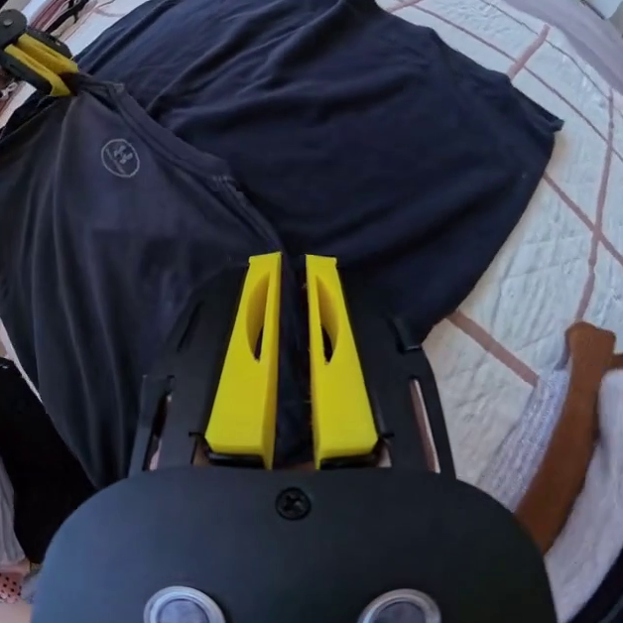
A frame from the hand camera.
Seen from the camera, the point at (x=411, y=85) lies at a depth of 200 mm.
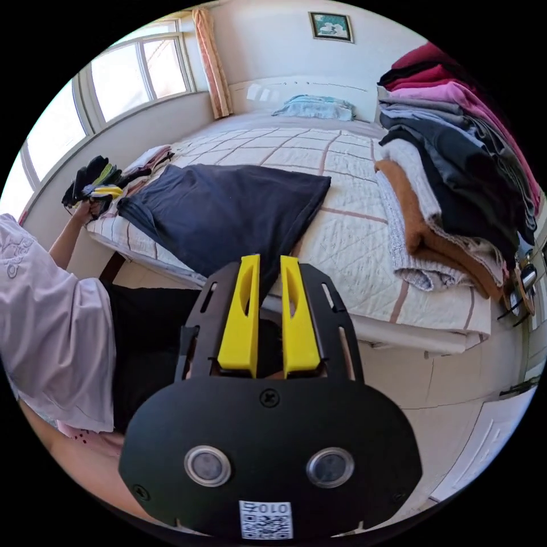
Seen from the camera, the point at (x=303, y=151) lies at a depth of 432 mm.
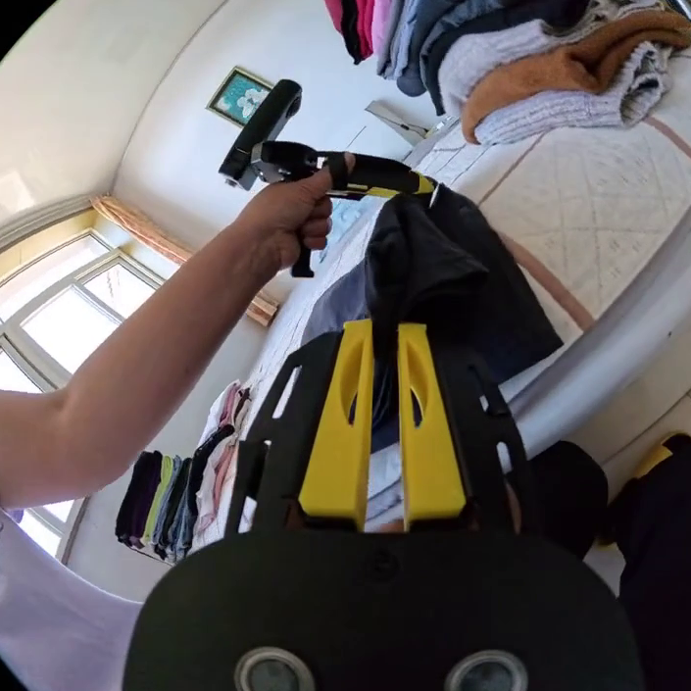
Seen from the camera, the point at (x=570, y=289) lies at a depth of 139 mm.
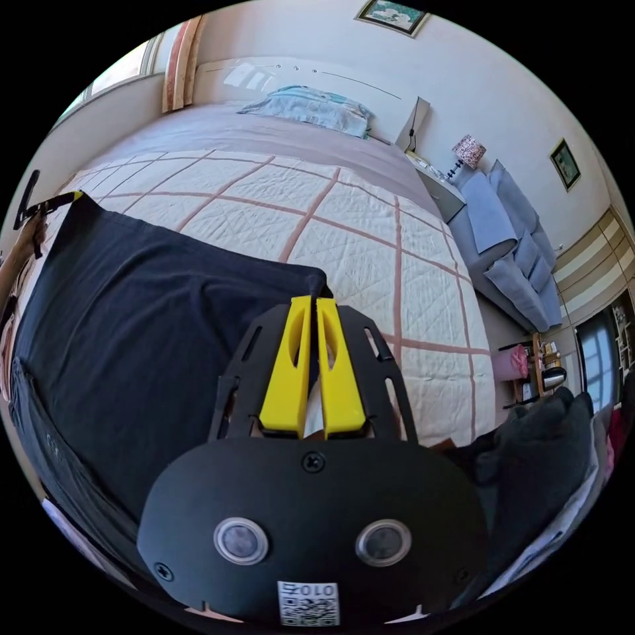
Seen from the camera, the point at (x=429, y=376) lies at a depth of 216 mm.
